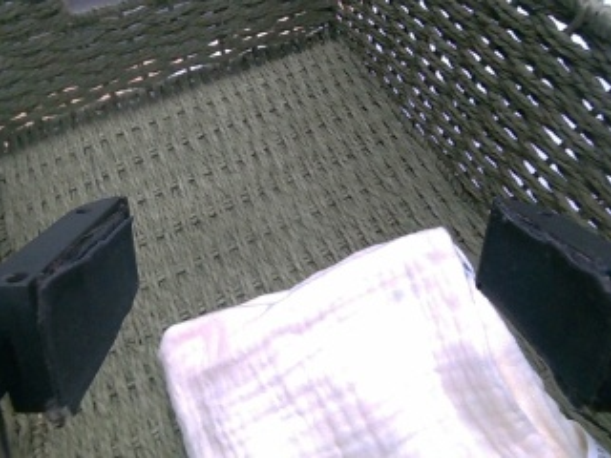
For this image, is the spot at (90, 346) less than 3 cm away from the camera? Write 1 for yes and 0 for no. 0
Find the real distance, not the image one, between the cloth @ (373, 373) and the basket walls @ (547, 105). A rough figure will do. around 13 cm
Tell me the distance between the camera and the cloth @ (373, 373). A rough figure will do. around 16 cm
